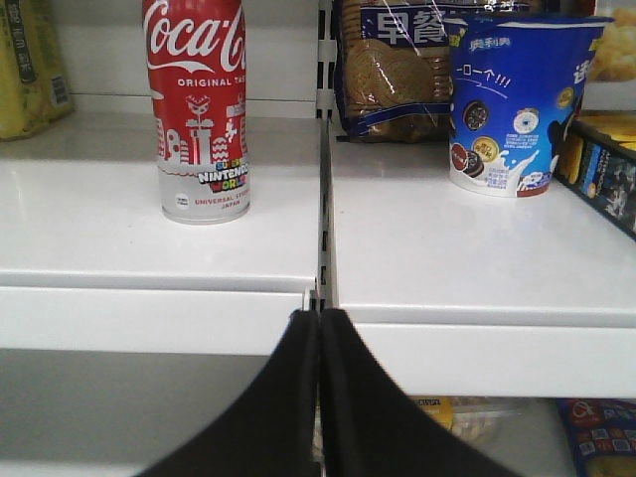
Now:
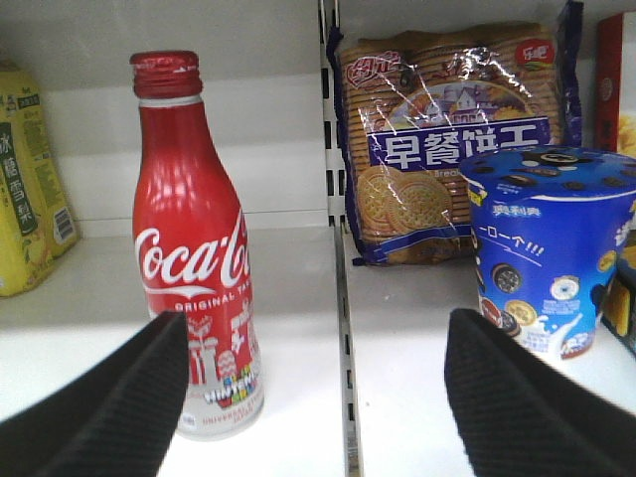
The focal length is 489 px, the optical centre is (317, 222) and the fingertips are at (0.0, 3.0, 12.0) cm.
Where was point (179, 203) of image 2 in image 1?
out of view
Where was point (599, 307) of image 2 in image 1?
[555, 149]
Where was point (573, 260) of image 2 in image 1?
[536, 92]
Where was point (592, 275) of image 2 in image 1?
[551, 110]
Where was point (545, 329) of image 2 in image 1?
[505, 164]
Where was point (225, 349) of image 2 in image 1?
[219, 135]
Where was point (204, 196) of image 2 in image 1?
out of view
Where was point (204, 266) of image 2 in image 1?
[206, 43]
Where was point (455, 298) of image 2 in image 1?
[429, 163]
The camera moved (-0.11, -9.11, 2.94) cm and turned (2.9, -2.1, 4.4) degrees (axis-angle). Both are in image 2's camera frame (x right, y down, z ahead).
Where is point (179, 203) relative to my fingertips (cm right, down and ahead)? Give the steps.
In image 1: out of view, so can't triangulate
Depth ≈ 21.1 cm
Right of the camera = (x − centre x) × depth ÷ focal length = (179 − 317) × 21.1 ÷ 489 = -6.0 cm
Down from the camera = (y − centre y) × depth ÷ focal length = (203 − 222) × 21.1 ÷ 489 = -0.8 cm
From the fingertips = (right, down, depth) − fingertips = (-6.0, -0.8, 21.1) − (0.0, 3.0, 12.0) = (-6.0, -3.8, 9.1) cm
Would the fingertips close on that exact spot? no
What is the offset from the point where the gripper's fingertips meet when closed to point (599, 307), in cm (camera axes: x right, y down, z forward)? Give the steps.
In image 1: (555, 149)
Lens distortion: small
Corrected for the turn = (555, 149) rotated by (-2.9, 2.1, -4.4) degrees = (570, 154)
Parallax in y = 154 − 307 = -153 px
Pixels from centre = 154 − 222 = -68 px
Depth = (focal length × move down − pixels from centre × move ahead) ÷ parallax = (489 × (-9.11) − (-68) × 2.94) ÷ (-153) = (-4454.79 − (-199.92)) ÷ (-153) = -4254.87 ÷ (-153) = 27.8 cm
Right of the camera = (x − centre x) × depth ÷ focal length = (599 − 317) × 27.8 ÷ 489 = 16.0 cm
Down from the camera = (y − centre y) × depth ÷ focal length = (307 − 222) × 27.8 ÷ 489 = 4.8 cm
From the fingertips = (right, down, depth) − fingertips = (16.0, 4.8, 27.8) − (0.0, 3.0, 12.0) = (16.0, 1.8, 15.8) cm
Would the fingertips close on that exact spot? no
